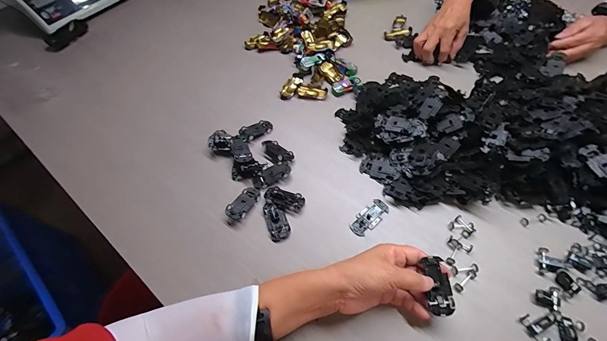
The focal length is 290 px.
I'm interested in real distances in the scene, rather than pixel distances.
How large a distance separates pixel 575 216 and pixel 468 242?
15.9 centimetres

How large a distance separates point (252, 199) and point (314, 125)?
7.53 inches

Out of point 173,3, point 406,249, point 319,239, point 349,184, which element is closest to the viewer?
point 406,249

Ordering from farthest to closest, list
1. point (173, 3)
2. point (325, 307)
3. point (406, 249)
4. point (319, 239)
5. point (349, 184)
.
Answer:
point (173, 3), point (349, 184), point (319, 239), point (406, 249), point (325, 307)

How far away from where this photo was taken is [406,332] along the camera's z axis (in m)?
0.344

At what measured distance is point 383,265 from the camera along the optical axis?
326 millimetres

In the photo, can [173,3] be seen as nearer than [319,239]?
No

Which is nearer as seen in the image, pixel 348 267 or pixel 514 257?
pixel 348 267

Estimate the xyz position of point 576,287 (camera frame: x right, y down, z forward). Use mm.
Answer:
(334, 144, 352)

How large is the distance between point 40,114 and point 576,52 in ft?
3.896

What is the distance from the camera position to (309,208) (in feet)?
1.484

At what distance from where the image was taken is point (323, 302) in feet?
1.060

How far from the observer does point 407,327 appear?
347 millimetres

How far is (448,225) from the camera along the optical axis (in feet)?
1.362

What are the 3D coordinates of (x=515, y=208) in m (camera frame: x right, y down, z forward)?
(0.316, 0.056, 0.428)

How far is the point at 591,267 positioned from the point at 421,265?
0.729 ft

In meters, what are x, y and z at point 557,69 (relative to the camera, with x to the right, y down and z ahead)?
(0.496, -0.197, 0.561)

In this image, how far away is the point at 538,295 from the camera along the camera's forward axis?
34.9cm

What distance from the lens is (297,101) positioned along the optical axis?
0.591 metres

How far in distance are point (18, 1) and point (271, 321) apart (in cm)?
111.2

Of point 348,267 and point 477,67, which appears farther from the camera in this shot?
point 477,67

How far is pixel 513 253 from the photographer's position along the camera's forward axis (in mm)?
388

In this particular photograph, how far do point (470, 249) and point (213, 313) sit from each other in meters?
0.338
